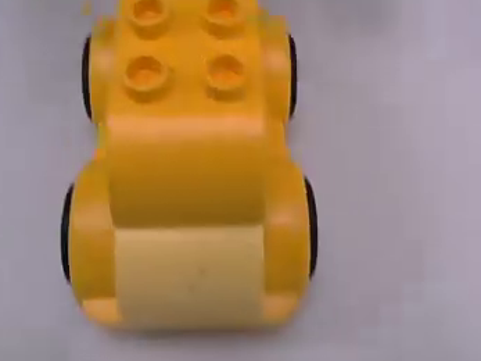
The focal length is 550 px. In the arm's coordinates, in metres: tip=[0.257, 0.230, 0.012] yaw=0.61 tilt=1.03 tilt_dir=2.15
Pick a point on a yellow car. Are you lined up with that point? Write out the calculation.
Yellow car: pixel (186, 161)
Where the gripper would land if it went straight down: (221, 359)
Gap right in the picture ≈ -0.009 m
Gap up in the picture ≈ 0.029 m
Picture right, in the arm's axes = (cos(yaw), sin(yaw)) = (cos(0.61), sin(0.61)) = (0.820, 0.573)
Picture up, in the arm's axes = (-sin(yaw), cos(yaw)) = (-0.573, 0.820)
Move = gap right × picture right + gap up × picture up = -0.009 × (0.820, 0.573) + 0.029 × (-0.573, 0.820) = (-0.024, 0.019) m
New position = tip + move = (0.257, 0.230) + (-0.024, 0.019) = (0.233, 0.249) m
Length of the move = √((-0.024)² + 0.019²) = 0.031 m
Lined up (within 0.02 m)? 0.031 ≥ 0.02, so no
